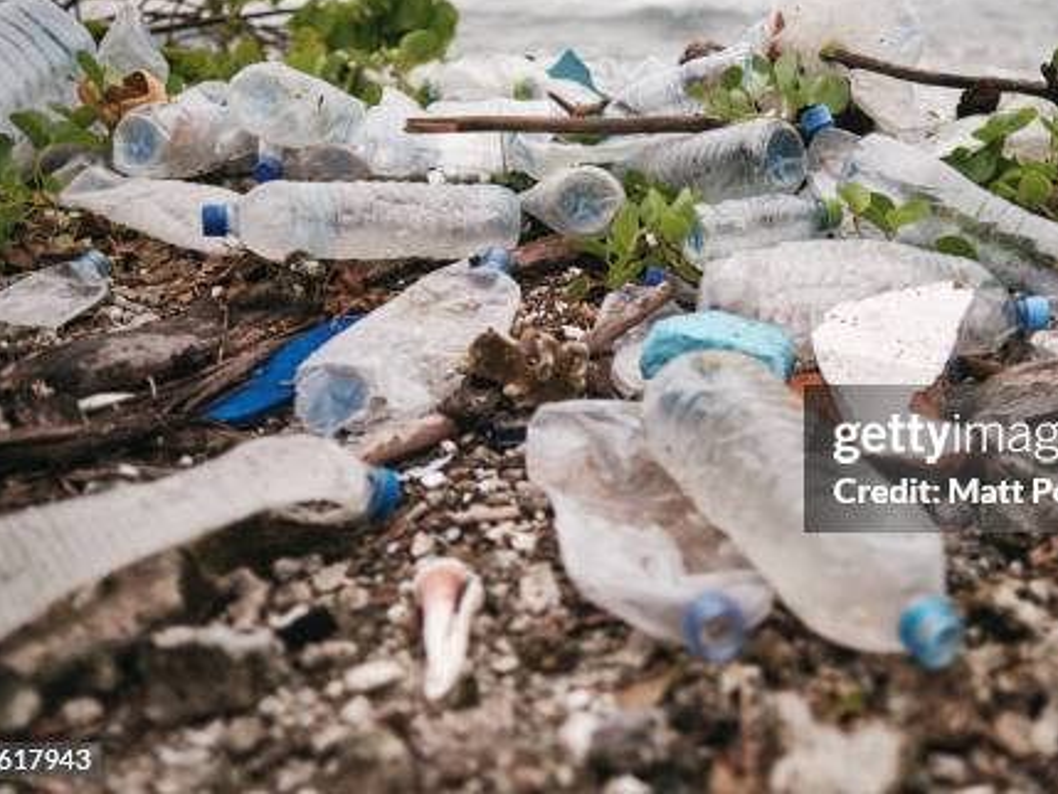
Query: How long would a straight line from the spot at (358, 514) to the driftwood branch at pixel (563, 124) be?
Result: Just about 489 mm.
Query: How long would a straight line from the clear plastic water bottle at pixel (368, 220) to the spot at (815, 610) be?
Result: Just about 637 mm.
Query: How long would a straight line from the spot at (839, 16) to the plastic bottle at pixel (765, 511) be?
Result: Just about 738 mm.
